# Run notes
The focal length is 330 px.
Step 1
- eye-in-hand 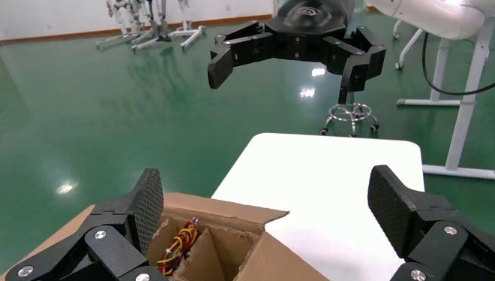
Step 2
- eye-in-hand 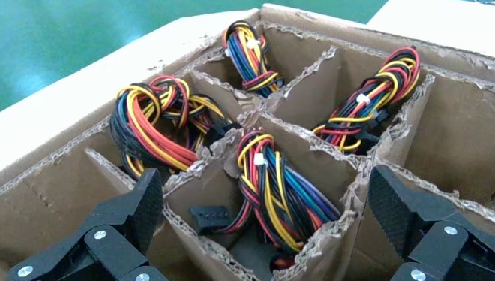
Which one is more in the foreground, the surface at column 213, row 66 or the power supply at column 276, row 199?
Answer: The power supply at column 276, row 199
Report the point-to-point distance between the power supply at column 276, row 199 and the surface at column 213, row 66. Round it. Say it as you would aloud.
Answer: Sixteen centimetres
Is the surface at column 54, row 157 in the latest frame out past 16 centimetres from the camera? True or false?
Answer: True
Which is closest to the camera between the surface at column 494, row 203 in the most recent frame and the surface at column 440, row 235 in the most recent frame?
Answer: The surface at column 440, row 235 in the most recent frame
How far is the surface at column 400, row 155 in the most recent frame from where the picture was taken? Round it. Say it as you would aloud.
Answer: Twenty-five centimetres
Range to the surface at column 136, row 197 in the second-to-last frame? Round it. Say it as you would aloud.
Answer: Thirteen centimetres
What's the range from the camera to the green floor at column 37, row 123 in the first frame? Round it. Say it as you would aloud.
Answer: Three hundred forty-two centimetres
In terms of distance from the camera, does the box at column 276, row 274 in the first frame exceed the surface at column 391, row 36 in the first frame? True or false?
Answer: False
